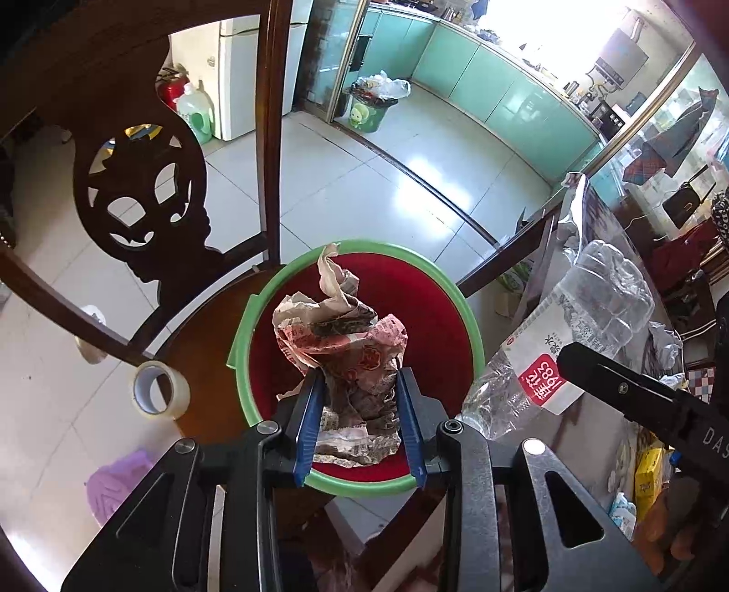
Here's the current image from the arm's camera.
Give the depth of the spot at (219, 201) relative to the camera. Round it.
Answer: Roughly 102cm
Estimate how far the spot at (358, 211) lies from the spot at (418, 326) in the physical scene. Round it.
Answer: Roughly 94cm
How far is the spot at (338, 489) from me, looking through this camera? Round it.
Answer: Roughly 18cm
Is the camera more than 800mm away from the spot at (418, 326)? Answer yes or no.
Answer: No
